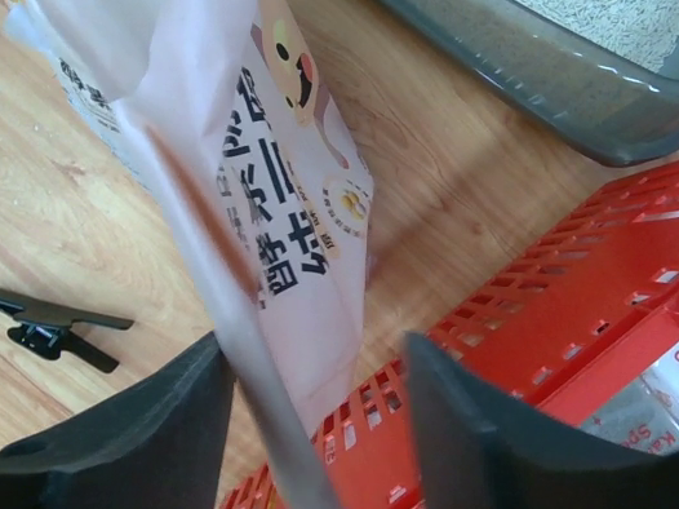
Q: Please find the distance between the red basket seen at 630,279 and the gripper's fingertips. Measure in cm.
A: 16.8 cm
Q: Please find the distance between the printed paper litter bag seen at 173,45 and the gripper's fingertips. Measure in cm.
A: 8.0 cm
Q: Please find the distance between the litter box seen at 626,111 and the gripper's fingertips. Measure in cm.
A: 26.6 cm
